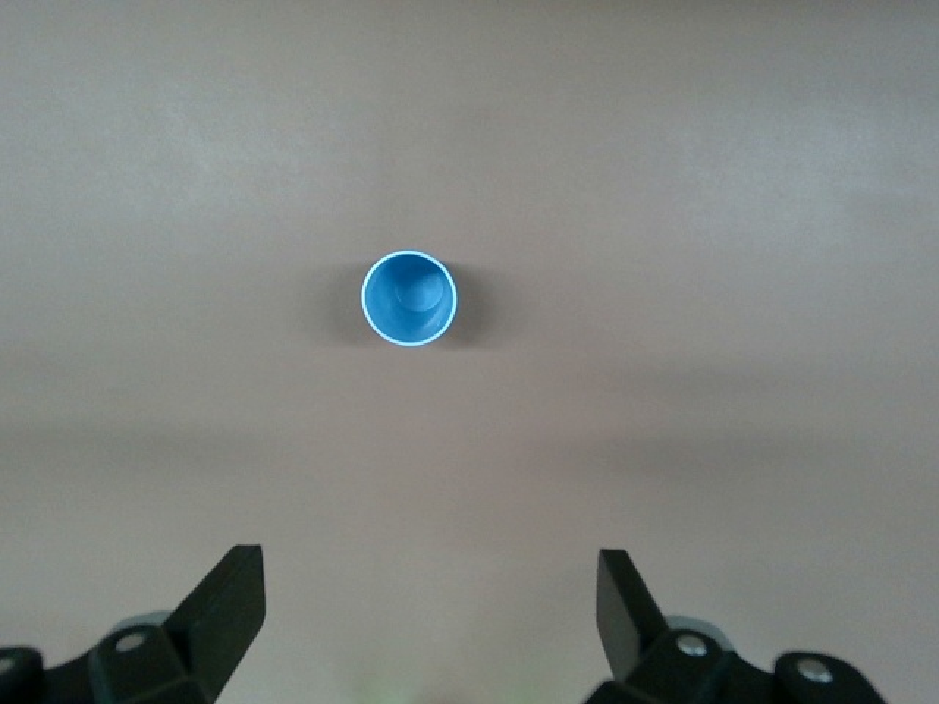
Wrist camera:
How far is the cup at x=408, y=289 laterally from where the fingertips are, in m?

The lateral offset of the cup at x=408, y=289 from the gripper fingertips is 0.049 m to the left.

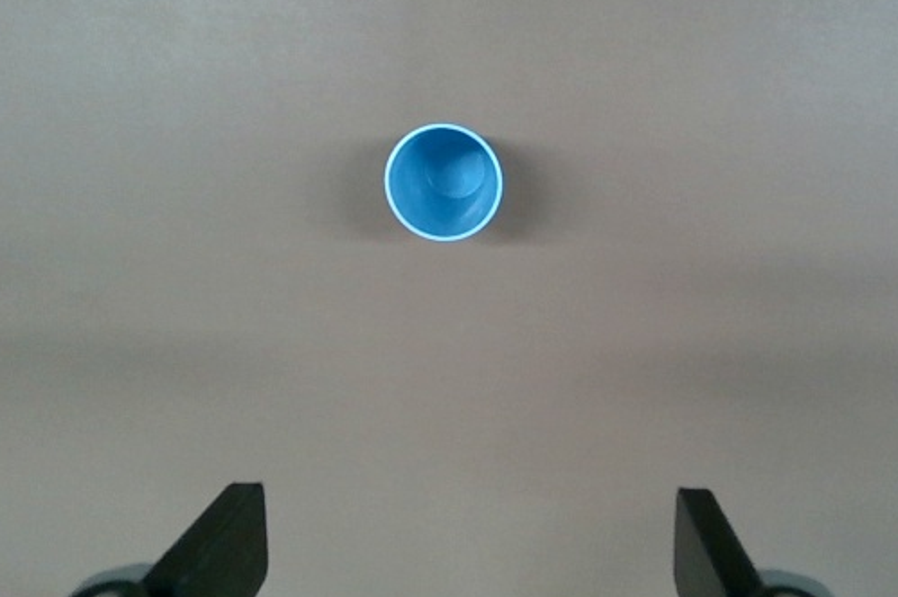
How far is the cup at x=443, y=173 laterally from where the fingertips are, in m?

The lateral offset of the cup at x=443, y=173 from the gripper fingertips is 0.049 m to the left.

